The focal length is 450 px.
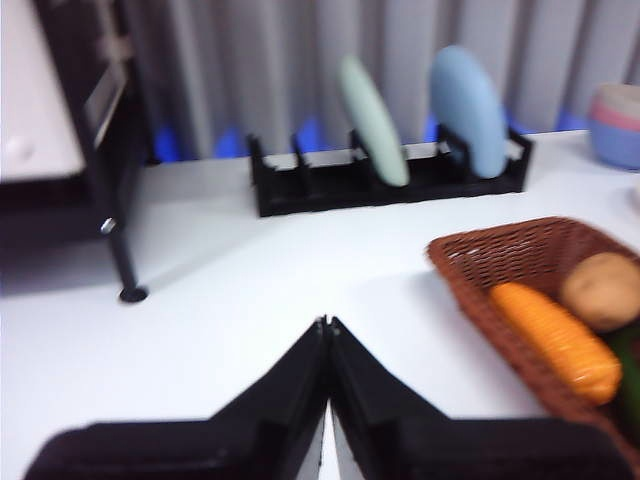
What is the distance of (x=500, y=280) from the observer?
1.570 ft

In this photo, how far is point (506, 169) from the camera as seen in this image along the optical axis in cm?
69.2

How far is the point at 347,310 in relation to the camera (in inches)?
18.09

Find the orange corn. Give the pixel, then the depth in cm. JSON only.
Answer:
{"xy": [556, 340], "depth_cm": 34.0}

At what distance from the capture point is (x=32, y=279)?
0.500 m

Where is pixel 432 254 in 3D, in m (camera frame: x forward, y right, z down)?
(0.435, 0.101, 0.013)

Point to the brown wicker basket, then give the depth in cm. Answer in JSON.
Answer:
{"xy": [500, 270], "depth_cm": 47.8}

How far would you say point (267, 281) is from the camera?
49.9 cm

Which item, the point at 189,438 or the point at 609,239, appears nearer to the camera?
the point at 189,438

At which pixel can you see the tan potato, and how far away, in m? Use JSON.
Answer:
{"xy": [603, 290], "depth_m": 0.376}

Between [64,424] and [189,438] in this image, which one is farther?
[64,424]

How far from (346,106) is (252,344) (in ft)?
1.136

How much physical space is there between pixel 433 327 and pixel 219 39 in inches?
22.21

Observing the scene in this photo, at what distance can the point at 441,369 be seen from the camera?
395 millimetres

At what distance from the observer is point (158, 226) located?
0.598 metres

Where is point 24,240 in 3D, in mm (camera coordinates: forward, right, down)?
(397, -264, 0)

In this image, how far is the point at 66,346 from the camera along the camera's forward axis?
0.417 m

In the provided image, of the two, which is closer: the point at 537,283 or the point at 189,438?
the point at 189,438

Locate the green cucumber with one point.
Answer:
[630, 375]

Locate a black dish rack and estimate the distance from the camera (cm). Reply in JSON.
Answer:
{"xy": [388, 197], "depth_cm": 64.8}

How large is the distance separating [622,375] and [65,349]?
462mm

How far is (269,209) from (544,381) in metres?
0.406
